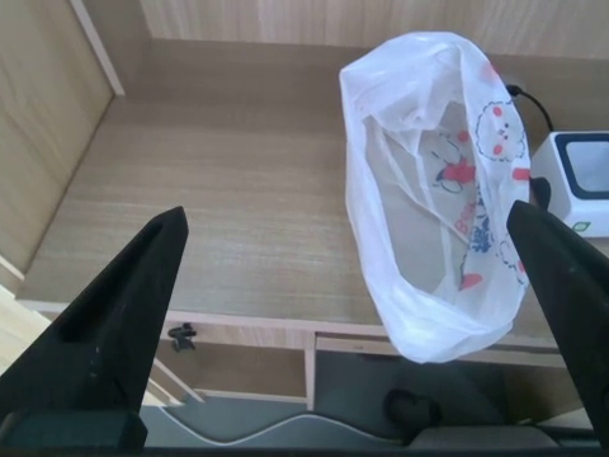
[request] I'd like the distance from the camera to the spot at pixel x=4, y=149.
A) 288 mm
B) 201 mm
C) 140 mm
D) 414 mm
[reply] D
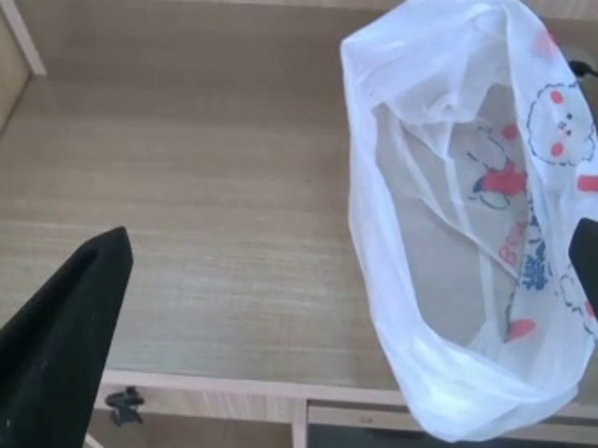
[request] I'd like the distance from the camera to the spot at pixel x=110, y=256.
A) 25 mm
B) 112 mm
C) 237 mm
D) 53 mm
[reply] B
